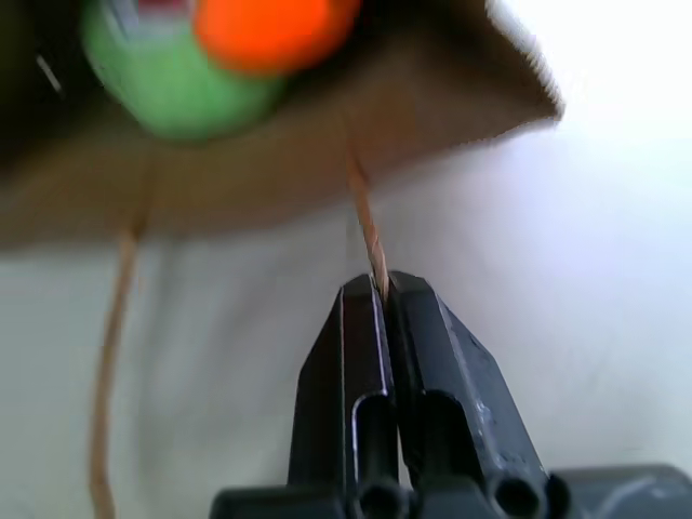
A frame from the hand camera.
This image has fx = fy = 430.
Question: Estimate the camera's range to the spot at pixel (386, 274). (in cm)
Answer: 9.0

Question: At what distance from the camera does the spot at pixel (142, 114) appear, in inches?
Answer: 5.6

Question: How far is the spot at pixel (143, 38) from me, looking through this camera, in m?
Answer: 0.139

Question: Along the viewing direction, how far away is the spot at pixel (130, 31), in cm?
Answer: 14.0

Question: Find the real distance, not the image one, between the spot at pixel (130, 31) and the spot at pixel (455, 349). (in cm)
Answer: 14.5

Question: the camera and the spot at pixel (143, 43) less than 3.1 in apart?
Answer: no

